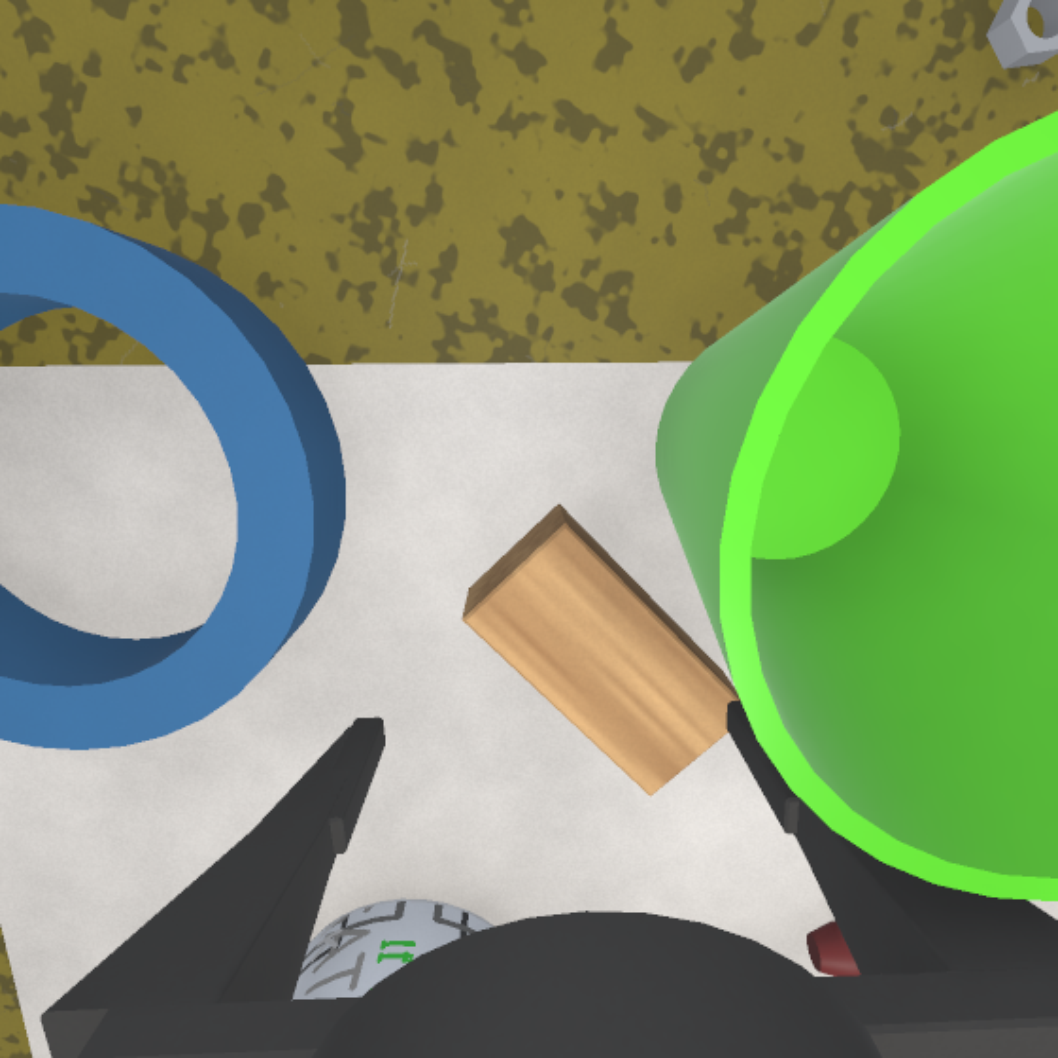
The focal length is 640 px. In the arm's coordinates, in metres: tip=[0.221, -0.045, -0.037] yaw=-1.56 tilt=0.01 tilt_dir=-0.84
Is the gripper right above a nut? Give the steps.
Nut: at (1017, 36)
Going straight down, the gripper lands at: (550, 676)
Offset right in the picture ≈ 0.094 m
Offset up in the picture ≈ 0.131 m
Picture right, in the arm's axes = (cos(yaw), sin(yaw)) = (cos(-1.56), sin(-1.56)) = (0.011, -1.000)
Picture up, in the arm's axes = (-sin(yaw), cos(yaw)) = (1.000, 0.011)
Move = offset right · picture right + offset up · picture up = 0.094 · (0.011, -1.000) + 0.131 · (1.000, 0.011) = (0.132, -0.093) m
New position = tip + move = (0.221, -0.045) + (0.132, -0.093) = (0.353, -0.138) m
Length of the move = √(0.132² + (-0.093)²) = 0.161 m
Lined up (within 0.02 m)? 0.161 ≥ 0.02, so no
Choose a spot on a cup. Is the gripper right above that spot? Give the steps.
Cup: at (898, 524)
Going straight down, the gripper lands at: (550, 676)
Offset right in the picture ≈ 0.075 m
Offset up in the picture ≈ 0.038 m
Picture right, in the arm's axes = (cos(yaw), sin(yaw)) = (cos(-1.56), sin(-1.56)) = (0.011, -1.000)
Picture up, in the arm's axes = (-sin(yaw), cos(yaw)) = (1.000, 0.011)
Move = offset right · picture right + offset up · picture up = 0.075 · (0.011, -1.000) + 0.038 · (1.000, 0.011) = (0.039, -0.075) m
New position = tip + move = (0.221, -0.045) + (0.039, -0.075) = (0.260, -0.120) m
Length of the move = √(0.039² + (-0.075)²) = 0.085 m
Lined up (within 0.02 m)? 0.085 ≥ 0.02, so no
